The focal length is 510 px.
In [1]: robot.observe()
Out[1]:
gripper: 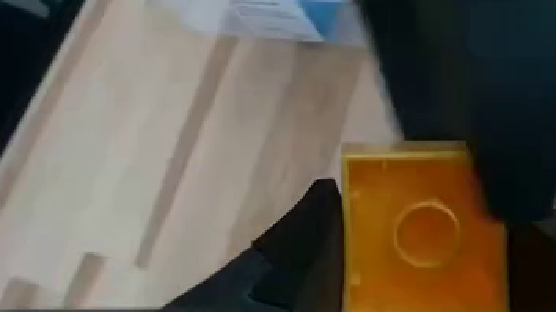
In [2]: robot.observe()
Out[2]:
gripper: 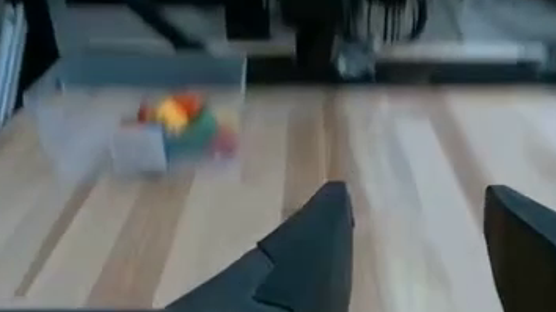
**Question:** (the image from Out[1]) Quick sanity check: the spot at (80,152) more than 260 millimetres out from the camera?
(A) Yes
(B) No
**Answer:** A

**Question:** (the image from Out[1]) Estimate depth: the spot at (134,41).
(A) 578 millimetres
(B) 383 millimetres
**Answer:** B

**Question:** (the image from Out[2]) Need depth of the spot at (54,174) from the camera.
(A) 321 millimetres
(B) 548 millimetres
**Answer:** B

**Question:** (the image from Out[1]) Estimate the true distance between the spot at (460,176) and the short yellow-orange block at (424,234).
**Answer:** 13 millimetres

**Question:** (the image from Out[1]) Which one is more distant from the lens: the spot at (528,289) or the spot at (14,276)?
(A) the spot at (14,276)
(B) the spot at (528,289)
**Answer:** A

